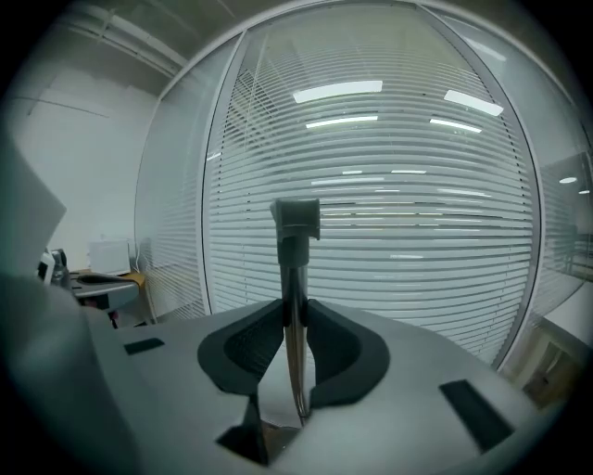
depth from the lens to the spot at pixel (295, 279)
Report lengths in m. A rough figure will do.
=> 0.09 m.
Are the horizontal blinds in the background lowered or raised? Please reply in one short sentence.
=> The horizontal blinds are lowered.
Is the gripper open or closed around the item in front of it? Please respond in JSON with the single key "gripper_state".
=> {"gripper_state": "closed"}
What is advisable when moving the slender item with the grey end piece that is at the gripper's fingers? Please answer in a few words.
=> Grip firmly and move slowly.
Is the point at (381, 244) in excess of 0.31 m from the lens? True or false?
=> False.
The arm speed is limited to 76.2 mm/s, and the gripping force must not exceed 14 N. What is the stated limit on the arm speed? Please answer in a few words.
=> 76.2 mm/s
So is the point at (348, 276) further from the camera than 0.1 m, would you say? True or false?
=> True.
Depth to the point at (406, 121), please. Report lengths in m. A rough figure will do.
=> 0.19 m.
